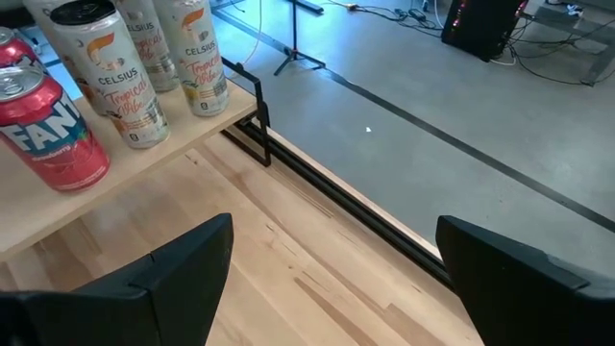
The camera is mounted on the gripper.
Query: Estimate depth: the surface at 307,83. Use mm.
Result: 2249
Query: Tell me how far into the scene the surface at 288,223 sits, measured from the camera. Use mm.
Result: 493
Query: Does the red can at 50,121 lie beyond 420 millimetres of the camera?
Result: nope
